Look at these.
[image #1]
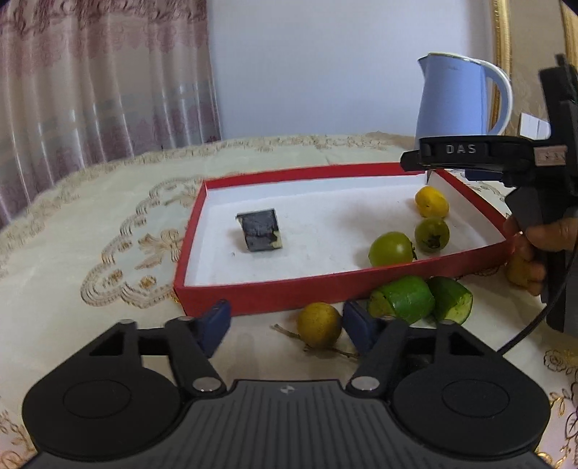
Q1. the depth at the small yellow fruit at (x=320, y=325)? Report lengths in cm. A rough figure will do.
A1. about 15 centimetres

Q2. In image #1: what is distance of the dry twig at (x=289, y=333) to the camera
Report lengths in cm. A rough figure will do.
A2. about 17 centimetres

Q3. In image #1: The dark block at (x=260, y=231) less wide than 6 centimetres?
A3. yes

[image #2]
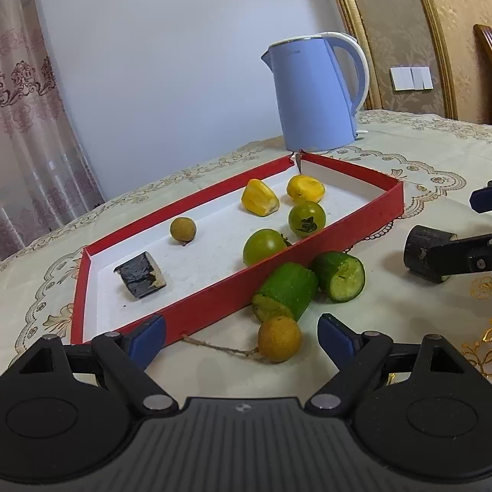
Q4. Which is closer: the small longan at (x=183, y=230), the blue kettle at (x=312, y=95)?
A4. the small longan

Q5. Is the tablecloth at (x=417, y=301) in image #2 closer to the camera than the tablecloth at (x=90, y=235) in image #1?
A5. yes

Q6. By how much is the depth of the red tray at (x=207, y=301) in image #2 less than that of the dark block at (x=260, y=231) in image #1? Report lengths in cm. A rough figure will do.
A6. 4 centimetres

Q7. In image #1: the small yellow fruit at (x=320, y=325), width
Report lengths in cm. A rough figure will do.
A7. about 3 centimetres

